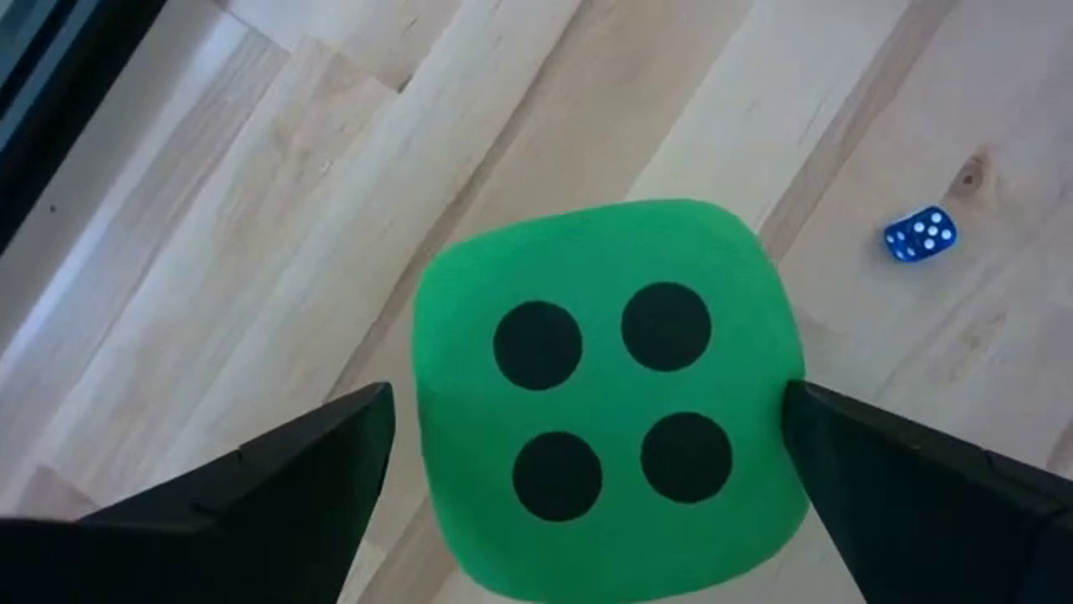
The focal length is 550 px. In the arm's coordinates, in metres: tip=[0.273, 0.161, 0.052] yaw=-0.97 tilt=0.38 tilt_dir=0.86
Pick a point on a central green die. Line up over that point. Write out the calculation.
Central green die: pixel (609, 361)
Going straight down, the gripper lands at: (591, 400)
Error right in the image ≈ 0.003 m
Error up in the image ≈ 0.009 m
Image right, in the arm's axes = (cos(yaw), sin(yaw)) = (cos(-0.97), sin(-0.97)) = (0.565, -0.825)
Image up, in the arm's axes = (-sin(yaw), cos(yaw)) = (0.825, 0.565)
Move = error right × image right + error up × image up = 0.003 × (0.565, -0.825) + 0.009 × (0.825, 0.565) = (0.009, 0.003) m
Goal = tip + move = (0.273, 0.161) + (0.009, 0.003) = (0.282, 0.164) m
Length of the move = √(0.009² + 0.003²) = 0.009 m
Lined up before the move (within 0.02 m)? 0.009 < 0.02, so yes
